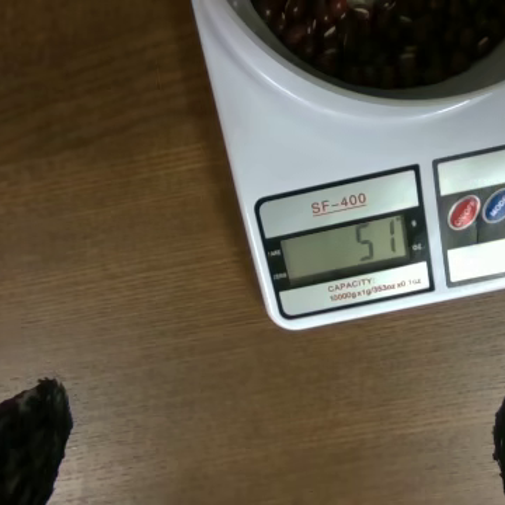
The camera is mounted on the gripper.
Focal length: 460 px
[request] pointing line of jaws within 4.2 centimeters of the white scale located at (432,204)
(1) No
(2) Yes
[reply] (1) No
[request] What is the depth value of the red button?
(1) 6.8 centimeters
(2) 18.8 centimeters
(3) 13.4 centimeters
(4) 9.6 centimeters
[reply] (2) 18.8 centimeters
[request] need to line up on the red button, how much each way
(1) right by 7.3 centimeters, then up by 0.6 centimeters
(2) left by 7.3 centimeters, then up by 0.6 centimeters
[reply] (1) right by 7.3 centimeters, then up by 0.6 centimeters
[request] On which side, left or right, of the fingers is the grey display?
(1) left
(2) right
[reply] (2) right
